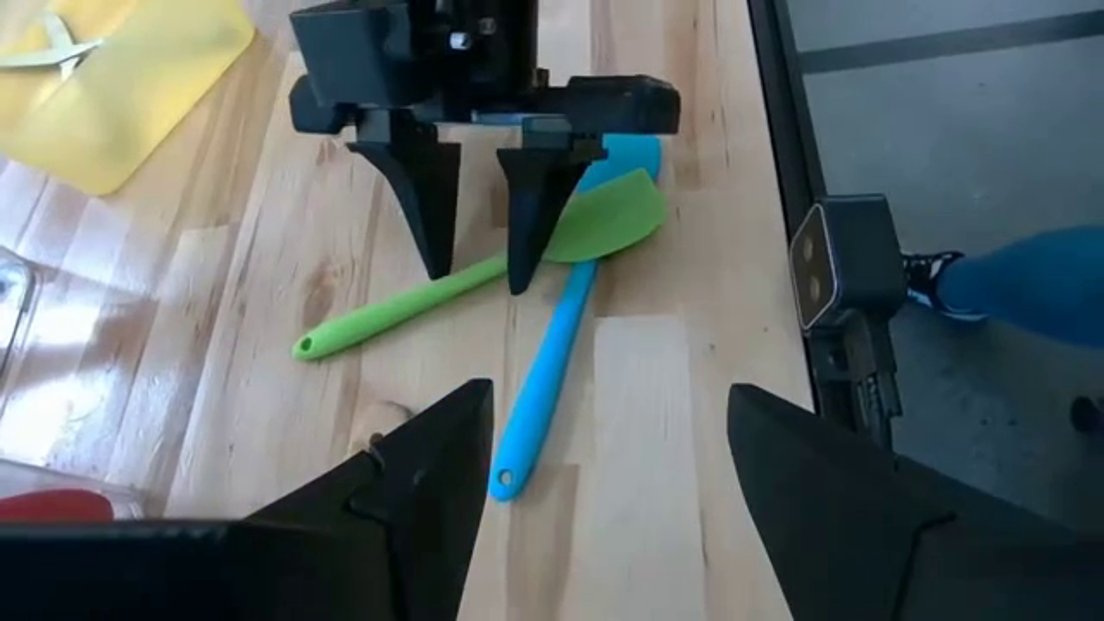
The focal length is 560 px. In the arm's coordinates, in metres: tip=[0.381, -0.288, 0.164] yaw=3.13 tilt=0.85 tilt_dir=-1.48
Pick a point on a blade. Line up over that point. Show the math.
Blade: at (613, 214)
Going straight down, the gripper lands at: (622, 526)
Error right in the image ~ 0.004 m
Error up in the image ~ 0.149 m
Image right, in the arm's axes = (cos(yaw), sin(yaw)) = (cos(3.13), sin(3.13)) = (-1.000, 0.012)
Image up, in the arm's axes = (-sin(yaw), cos(yaw)) = (-0.012, -1.000)
Move = error right * image right + error up * image up = 0.004 * (-1.000, 0.012) + 0.149 * (-0.012, -1.000) = (-0.006, -0.149) m
Target = tip + move = (0.381, -0.288) + (-0.006, -0.149) = (0.375, -0.437) m
Distance to move = sqrt((-0.006)**2 + (-0.149)**2) = 0.149 m
Lined up already (within 0.02 m)? 0.149 >= 0.02, so no
